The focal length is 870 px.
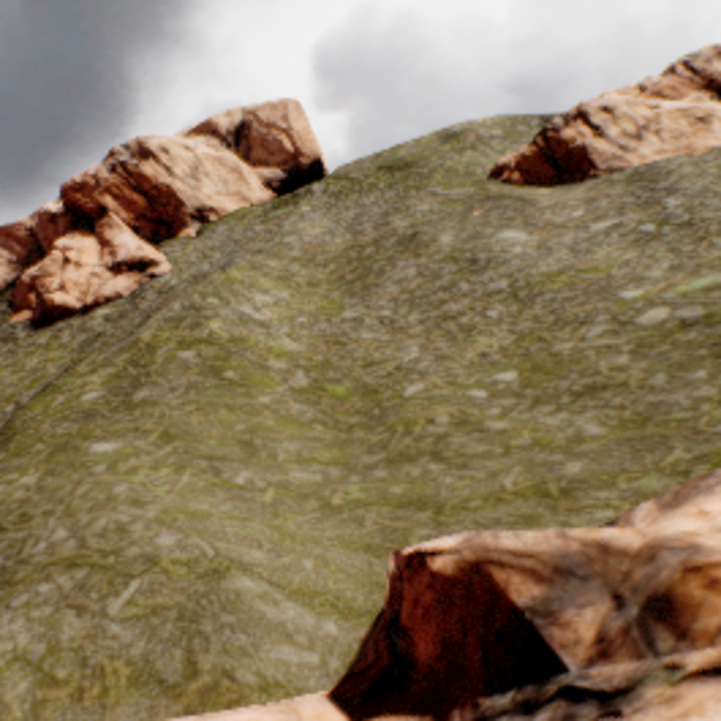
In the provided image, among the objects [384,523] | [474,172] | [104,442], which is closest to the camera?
[384,523]

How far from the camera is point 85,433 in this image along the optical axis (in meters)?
30.9

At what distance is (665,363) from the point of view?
93.3ft

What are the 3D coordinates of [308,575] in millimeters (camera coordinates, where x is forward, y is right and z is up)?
(19227, -1201, -4846)

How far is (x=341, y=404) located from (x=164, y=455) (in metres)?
8.23

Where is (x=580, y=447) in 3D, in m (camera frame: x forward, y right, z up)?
(24.73, 6.04, -2.49)

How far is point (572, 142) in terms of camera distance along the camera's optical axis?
2455 inches

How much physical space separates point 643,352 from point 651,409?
15.5 feet

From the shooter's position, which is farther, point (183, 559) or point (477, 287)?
point (477, 287)

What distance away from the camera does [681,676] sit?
33.0 feet

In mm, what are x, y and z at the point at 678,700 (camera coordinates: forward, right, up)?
(9586, 3418, -3712)

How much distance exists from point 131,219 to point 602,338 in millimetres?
56551

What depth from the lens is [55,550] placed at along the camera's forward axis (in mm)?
21184

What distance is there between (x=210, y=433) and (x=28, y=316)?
164ft

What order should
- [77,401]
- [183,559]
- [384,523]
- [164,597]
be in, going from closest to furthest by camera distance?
[164,597], [183,559], [384,523], [77,401]

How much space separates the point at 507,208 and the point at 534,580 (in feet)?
151

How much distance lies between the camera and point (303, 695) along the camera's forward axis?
1527 centimetres

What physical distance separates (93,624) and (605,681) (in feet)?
37.0

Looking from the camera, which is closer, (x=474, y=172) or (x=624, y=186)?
(x=624, y=186)

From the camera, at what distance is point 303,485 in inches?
1012

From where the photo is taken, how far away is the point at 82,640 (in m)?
17.3

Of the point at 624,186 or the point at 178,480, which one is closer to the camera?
the point at 178,480

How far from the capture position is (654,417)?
25.1 m
